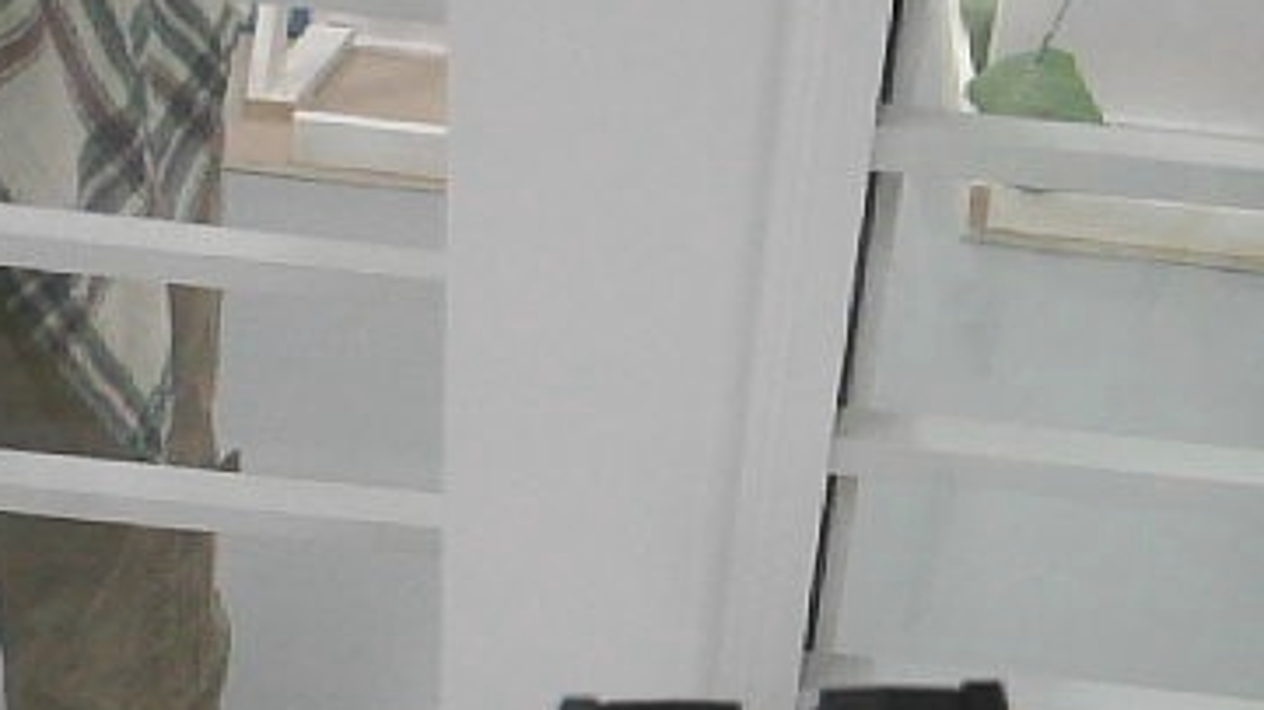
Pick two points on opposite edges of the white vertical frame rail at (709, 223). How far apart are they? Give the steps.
Real size ≈ 8.0 cm
Opposite edges: (448, 220), (857, 226)
Size in pixels = √((857 − 448)² + (226 − 220)²) = 409 px
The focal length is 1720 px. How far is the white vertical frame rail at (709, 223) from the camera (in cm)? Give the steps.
Distance from the camera = focal length × real size / size in pixels = 1720 × 8.0 / 409 = 33.6 cm
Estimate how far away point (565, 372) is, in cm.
34.6
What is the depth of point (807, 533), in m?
0.36
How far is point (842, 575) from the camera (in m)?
0.39
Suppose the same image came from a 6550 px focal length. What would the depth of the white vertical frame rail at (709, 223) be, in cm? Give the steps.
Distance from the camera = focal length × real size / size in pixels = 6550 × 8.0 / 409 = 128.1 cm
